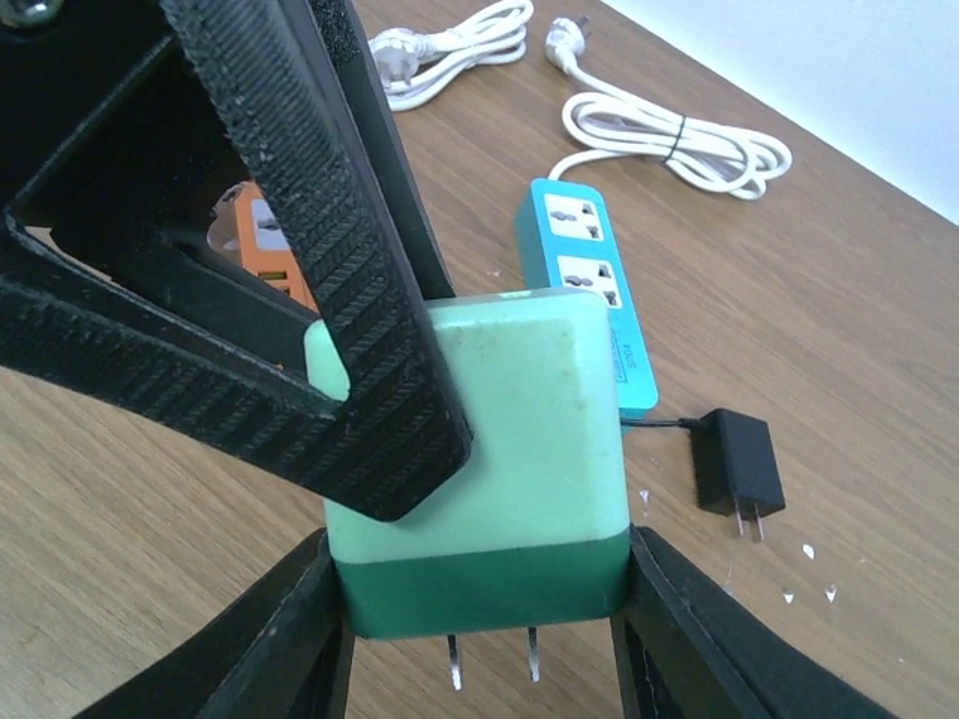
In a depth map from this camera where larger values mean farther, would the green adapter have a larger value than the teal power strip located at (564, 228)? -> No
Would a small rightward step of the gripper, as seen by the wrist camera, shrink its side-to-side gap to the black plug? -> Yes
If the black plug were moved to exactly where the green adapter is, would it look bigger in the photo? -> Yes
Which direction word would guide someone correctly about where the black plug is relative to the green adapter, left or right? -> Right
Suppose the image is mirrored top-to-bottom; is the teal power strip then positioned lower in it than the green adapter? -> Yes
